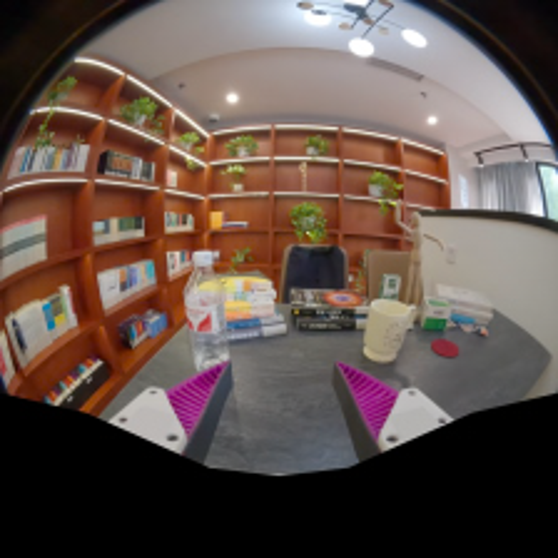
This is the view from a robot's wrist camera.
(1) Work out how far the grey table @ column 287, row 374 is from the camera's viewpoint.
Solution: 37.4 centimeters.
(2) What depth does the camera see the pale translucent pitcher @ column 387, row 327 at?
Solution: 36.9 centimeters.
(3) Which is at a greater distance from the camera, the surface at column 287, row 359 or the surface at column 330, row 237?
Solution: The surface at column 330, row 237.
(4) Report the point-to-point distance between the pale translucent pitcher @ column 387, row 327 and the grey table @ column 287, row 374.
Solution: 20.7 centimeters.
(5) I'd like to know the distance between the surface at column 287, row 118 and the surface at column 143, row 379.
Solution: 283.3 centimeters.
